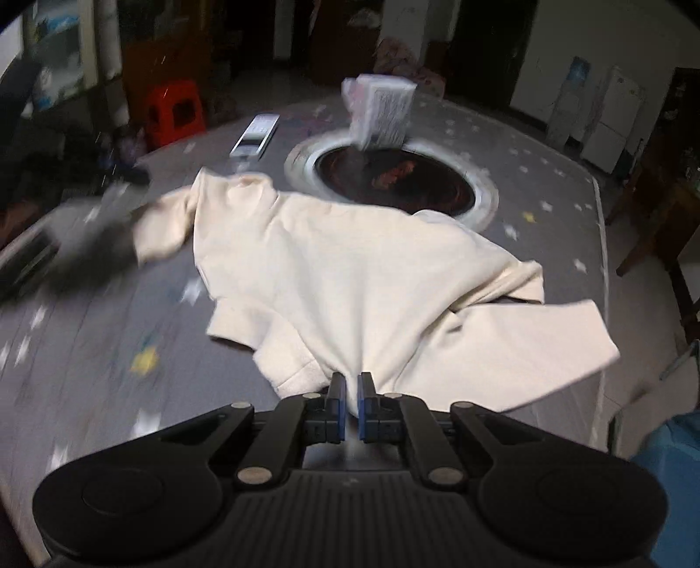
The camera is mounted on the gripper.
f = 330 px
What's the 3D distance the spot at (551, 128) to the spot at (447, 498), in cm?
Answer: 483.0cm.
Give me the depth of the spot at (313, 117). Report lengths in cm.
Answer: 57.0cm.
Tell which is farther away: the spot at (225, 203) or the spot at (328, 306).
Answer: The spot at (225, 203).
What's the distance from my viewpoint to the spot at (519, 394), in cm?
Answer: 20.1cm.
Between the spot at (447, 498) and the spot at (304, 224), what's closest to the camera?
Answer: The spot at (447, 498).
how far away is the spot at (551, 128) from the camera in this shot
Report lengths in cm.
Answer: 327.7cm.
Checking: how far is the spot at (519, 394) from the spot at (225, 203), in cm?
Answer: 29.3cm.
Can you measure the spot at (313, 117) to the spot at (328, 306), in cm?
Answer: 52.8cm.
